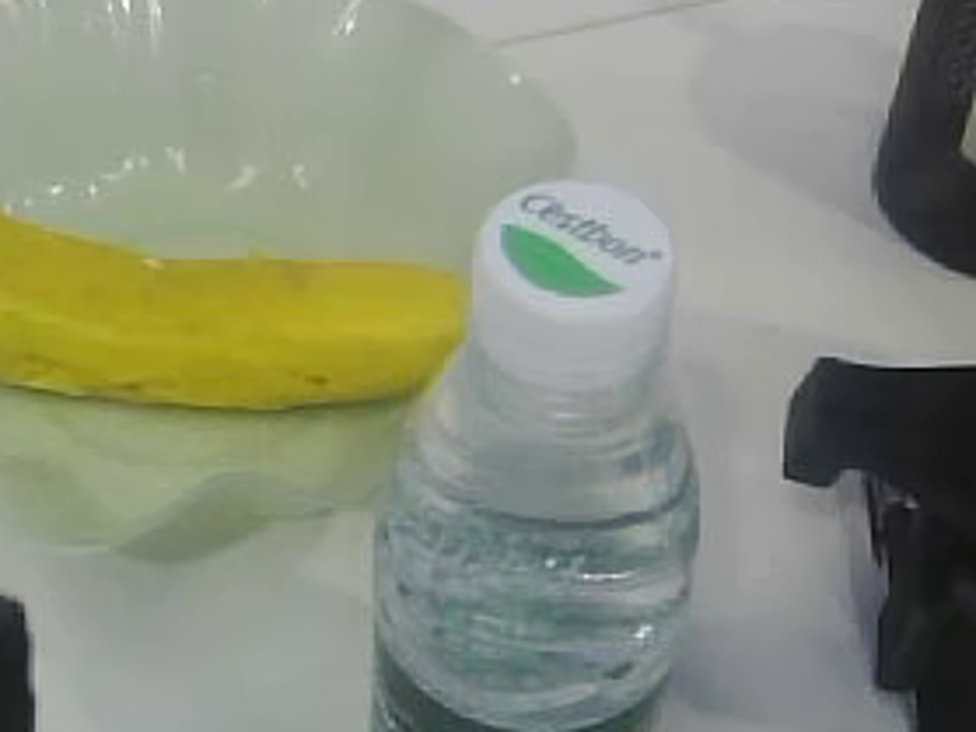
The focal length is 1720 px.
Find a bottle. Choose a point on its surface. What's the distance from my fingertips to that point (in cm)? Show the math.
Where the fingertips would meet: pixel (481, 713), depth ≈ 12.0 cm
Bottle: pixel (540, 509), depth ≈ 28.9 cm
Ahead = object depth - fingertip depth = 28.9 - 12.0 = 16.9 cm
Right of the fingertips ≈ 1.3 cm
Down from the fingertips ≈ 1.0 cm
Distance = √(ahead² + right² + down²) = √(16.9² + 1.3² + 1.0²) = 17.0 cm
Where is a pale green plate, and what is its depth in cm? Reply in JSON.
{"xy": [176, 106], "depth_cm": 53.1}
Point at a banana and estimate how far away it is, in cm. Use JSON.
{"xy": [29, 306], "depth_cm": 45.0}
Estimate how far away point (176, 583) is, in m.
0.432
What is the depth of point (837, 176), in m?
0.558
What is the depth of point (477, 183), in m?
0.498
